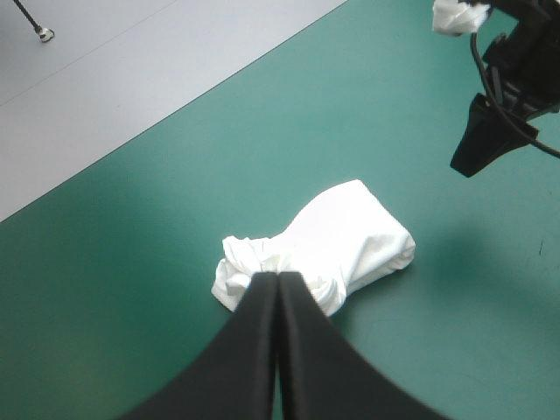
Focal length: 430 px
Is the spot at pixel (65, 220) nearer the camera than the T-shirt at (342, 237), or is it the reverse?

The T-shirt at (342, 237).

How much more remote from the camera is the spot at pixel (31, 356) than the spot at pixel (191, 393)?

Around 471 mm.

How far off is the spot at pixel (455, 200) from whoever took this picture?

Around 528 mm.

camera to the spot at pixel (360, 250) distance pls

Around 461 mm.

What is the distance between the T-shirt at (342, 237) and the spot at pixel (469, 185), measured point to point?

Around 185 mm.

